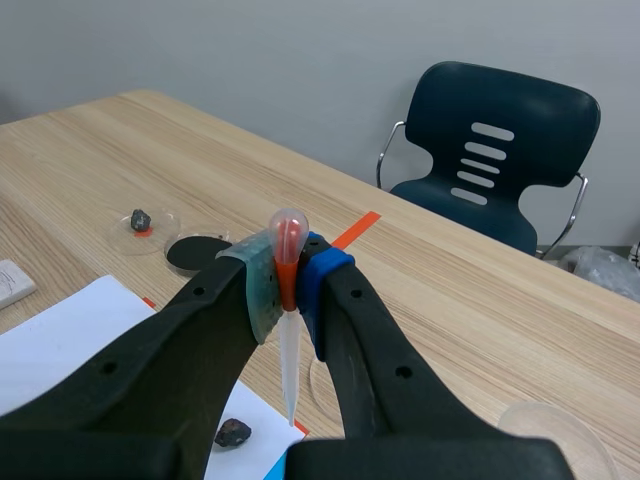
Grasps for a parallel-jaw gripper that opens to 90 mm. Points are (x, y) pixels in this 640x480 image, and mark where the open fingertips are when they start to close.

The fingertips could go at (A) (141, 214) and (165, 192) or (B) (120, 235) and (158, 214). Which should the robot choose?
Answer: B

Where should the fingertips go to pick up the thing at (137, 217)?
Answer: [[124, 229], [158, 221]]

